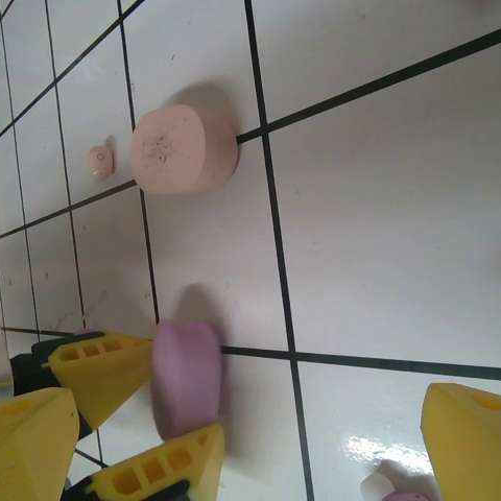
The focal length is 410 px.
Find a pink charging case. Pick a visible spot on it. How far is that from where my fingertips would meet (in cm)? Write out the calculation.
Where the fingertips would meet: pixel (248, 407), depth ≈ 9.3 cm
Pink charging case: pixel (185, 383), depth ≈ 19.4 cm
Forward = object depth - fingertip depth = 19.4 - 9.3 = 10.1 cm
Right of the fingertips ≈ -2.8 cm
Down from the fingertips ≈ 2.6 cm
Total distance = √(forward² + right² + down²) = √(10.1² + (-2.8)² + 2.6²) = 10.8 cm
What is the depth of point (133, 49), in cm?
24.5
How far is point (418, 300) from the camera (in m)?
0.141
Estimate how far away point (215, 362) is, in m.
0.203
